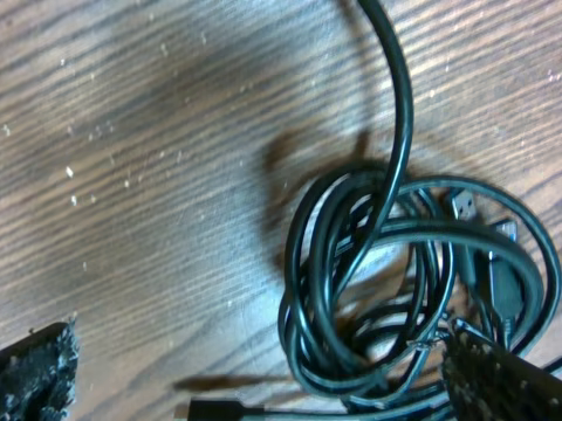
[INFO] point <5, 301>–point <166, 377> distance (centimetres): 7.6
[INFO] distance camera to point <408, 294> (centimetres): 16.9
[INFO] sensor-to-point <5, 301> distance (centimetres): 14.7
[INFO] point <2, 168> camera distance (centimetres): 12.7
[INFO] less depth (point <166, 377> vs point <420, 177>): point <420, 177>
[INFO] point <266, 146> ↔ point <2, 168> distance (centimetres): 9.2
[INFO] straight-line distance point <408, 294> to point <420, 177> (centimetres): 5.4
